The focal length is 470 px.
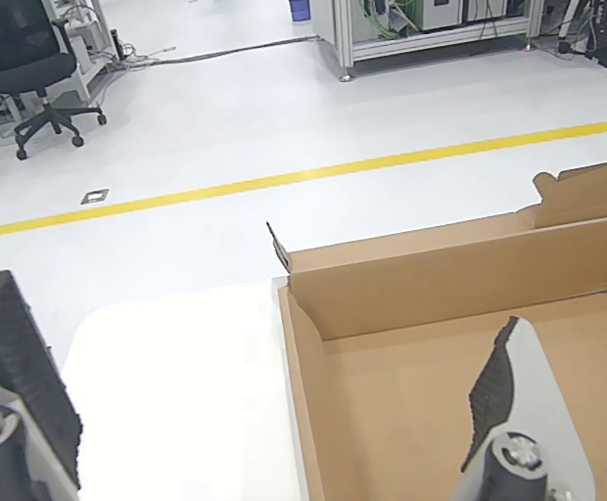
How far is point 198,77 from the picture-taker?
12.173ft

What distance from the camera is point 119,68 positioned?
4.260 m

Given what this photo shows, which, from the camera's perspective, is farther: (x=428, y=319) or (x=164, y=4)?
(x=164, y=4)

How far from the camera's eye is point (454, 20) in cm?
319.1

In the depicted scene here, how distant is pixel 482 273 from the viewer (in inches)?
15.93

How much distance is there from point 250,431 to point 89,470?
12.9cm

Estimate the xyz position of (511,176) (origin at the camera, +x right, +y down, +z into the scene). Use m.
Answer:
(0.840, -0.296, 2.001)

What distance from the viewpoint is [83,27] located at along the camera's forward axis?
3755mm

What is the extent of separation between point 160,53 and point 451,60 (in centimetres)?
256.9

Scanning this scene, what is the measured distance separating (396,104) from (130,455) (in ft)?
8.744

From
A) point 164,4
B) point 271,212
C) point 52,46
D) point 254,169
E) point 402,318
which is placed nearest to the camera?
point 402,318

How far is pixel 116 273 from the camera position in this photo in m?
1.782

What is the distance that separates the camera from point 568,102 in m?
2.505

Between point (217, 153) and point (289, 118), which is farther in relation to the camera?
point (289, 118)

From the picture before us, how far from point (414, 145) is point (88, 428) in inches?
86.02

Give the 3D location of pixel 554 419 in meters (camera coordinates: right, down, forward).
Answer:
(0.049, 0.033, 0.092)

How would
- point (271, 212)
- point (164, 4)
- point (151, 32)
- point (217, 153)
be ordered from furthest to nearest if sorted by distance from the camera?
point (164, 4)
point (151, 32)
point (217, 153)
point (271, 212)

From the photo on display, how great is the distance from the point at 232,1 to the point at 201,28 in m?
0.851

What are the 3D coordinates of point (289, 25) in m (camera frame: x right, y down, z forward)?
(-0.133, -2.025, 4.400)

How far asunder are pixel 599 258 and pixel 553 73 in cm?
285.0

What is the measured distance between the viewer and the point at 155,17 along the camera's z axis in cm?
530.7

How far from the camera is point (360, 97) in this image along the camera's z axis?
9.514 ft

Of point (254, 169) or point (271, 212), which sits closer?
point (271, 212)
